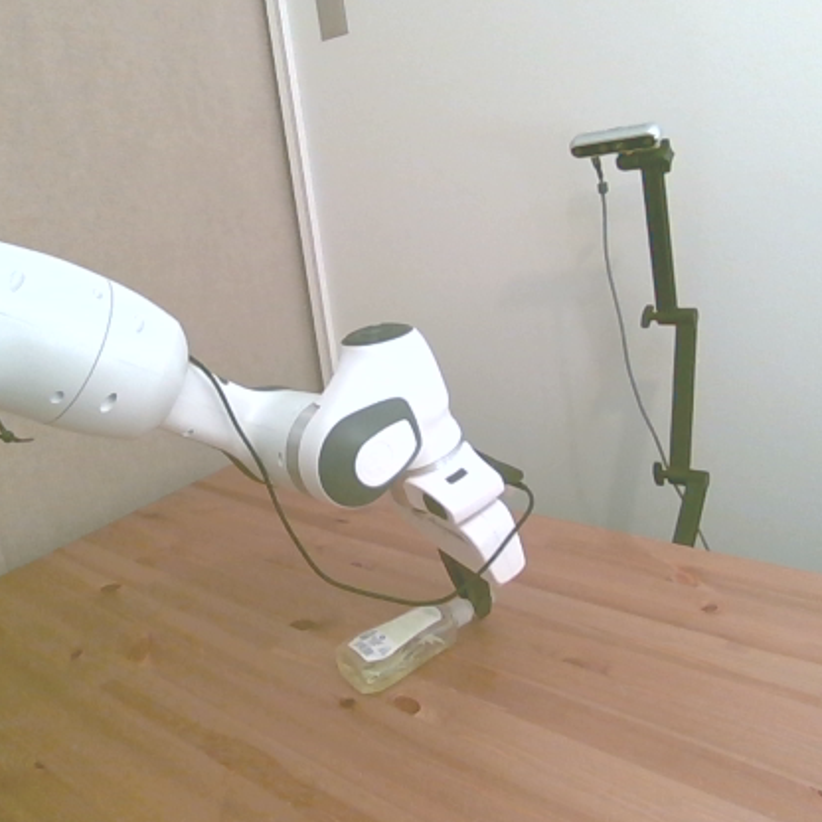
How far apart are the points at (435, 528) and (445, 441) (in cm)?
11.3
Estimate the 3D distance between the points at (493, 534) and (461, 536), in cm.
4.9
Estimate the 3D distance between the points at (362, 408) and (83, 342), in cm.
25.3
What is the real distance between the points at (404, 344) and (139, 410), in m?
0.258
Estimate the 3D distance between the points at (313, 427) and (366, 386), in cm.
5.9
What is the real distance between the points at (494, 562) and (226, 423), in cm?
27.5
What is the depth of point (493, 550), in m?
0.708
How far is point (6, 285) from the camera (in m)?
0.463
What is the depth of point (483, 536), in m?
0.705
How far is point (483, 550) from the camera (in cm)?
70.5
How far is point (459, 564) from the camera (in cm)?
80.5
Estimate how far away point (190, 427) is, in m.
0.677
